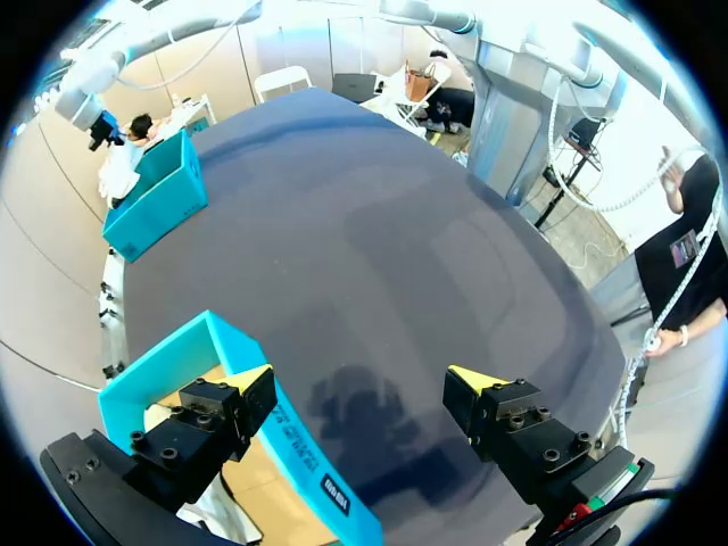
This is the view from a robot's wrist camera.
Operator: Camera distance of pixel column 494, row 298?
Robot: 39.4 cm.
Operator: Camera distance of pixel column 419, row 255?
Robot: 43.7 cm.
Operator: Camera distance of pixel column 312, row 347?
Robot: 36.0 cm.
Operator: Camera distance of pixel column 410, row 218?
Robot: 47.9 cm.
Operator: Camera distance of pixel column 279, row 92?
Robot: 176.0 cm.
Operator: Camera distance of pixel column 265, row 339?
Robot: 36.4 cm.
